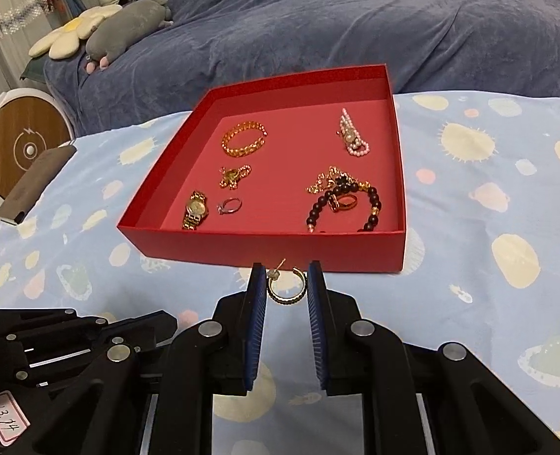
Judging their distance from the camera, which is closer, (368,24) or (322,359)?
(322,359)

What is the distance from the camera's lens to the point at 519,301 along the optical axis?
0.535ft

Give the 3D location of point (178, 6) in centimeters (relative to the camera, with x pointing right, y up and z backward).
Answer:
(-48.9, 101.8, -108.8)

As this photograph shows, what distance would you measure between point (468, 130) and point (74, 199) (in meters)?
0.546

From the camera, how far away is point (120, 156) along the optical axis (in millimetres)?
427

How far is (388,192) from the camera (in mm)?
252

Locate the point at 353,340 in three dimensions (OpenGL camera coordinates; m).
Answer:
(0.019, -0.031, -0.076)

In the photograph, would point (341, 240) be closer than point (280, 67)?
Yes

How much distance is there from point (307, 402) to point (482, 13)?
2.961 ft

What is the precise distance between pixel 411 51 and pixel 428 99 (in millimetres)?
421

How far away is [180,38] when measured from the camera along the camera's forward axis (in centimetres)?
84.4

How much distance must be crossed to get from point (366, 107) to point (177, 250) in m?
0.267

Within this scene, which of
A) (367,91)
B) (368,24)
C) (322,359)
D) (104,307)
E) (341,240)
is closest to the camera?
(322,359)

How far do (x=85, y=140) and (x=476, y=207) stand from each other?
0.691 m

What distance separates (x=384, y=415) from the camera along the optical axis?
50 millimetres

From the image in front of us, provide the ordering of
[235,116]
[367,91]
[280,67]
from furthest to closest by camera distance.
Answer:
[280,67], [235,116], [367,91]

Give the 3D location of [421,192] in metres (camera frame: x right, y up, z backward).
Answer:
(0.126, 0.029, -0.249)

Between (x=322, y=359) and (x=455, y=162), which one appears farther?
(x=455, y=162)

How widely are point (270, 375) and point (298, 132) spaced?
0.863 feet

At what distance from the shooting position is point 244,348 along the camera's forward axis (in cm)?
7.8

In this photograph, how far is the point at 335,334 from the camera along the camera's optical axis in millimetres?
81

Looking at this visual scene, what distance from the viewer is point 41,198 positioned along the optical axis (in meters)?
0.437

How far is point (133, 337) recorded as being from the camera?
0.158 metres
